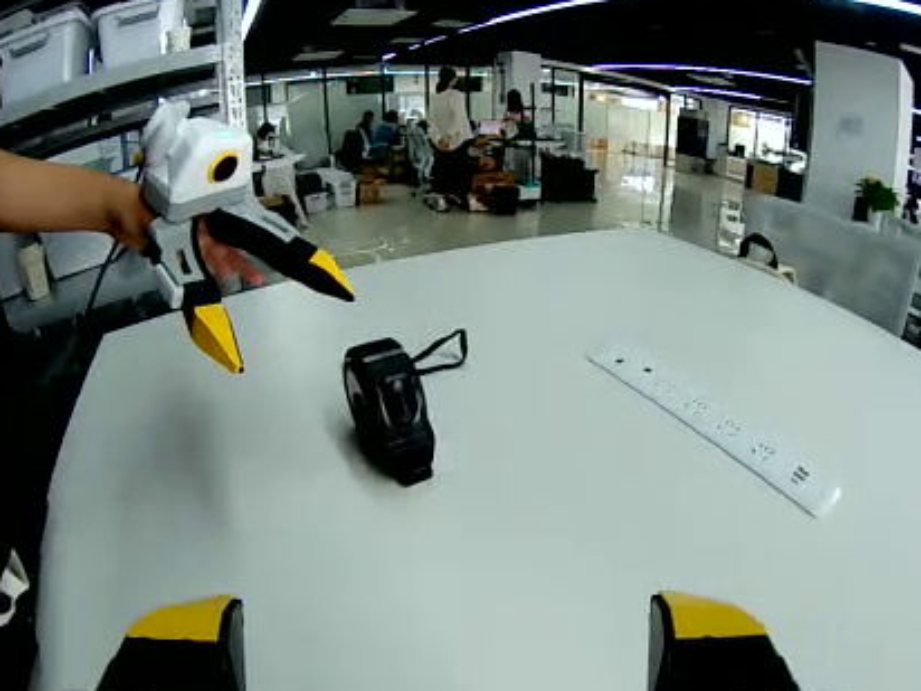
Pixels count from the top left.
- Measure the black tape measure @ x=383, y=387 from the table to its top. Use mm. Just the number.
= 83
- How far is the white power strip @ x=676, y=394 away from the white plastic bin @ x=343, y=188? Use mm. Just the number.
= 4970
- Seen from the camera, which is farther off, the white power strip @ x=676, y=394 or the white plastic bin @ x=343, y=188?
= white plastic bin
